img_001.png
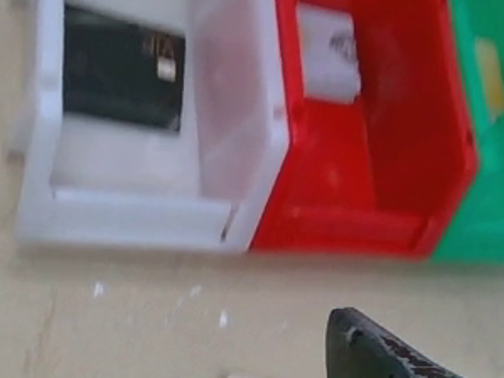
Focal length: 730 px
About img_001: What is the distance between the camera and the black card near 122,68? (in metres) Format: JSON {"answer_m": 0.400}
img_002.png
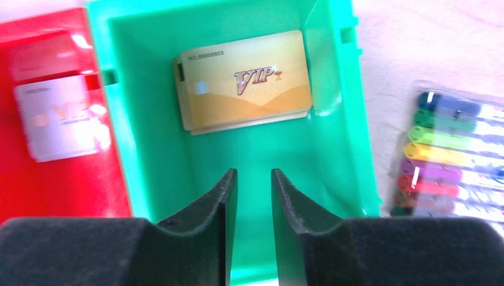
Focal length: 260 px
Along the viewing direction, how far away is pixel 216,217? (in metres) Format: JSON {"answer_m": 0.079}
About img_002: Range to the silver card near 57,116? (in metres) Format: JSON {"answer_m": 0.189}
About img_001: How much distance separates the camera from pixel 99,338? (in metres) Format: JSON {"answer_m": 0.353}
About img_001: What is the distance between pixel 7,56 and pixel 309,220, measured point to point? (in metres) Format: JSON {"answer_m": 0.181}
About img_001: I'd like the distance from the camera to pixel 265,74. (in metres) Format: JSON {"answer_m": 0.356}
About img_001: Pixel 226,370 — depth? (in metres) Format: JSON {"answer_m": 0.382}
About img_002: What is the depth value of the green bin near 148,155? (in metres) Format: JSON {"answer_m": 0.137}
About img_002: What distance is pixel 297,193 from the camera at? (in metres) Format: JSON {"answer_m": 0.104}
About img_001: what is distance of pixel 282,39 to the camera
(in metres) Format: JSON {"answer_m": 0.367}
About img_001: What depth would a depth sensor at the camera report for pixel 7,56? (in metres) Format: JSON {"answer_m": 0.375}
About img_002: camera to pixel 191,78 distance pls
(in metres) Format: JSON {"answer_m": 0.179}
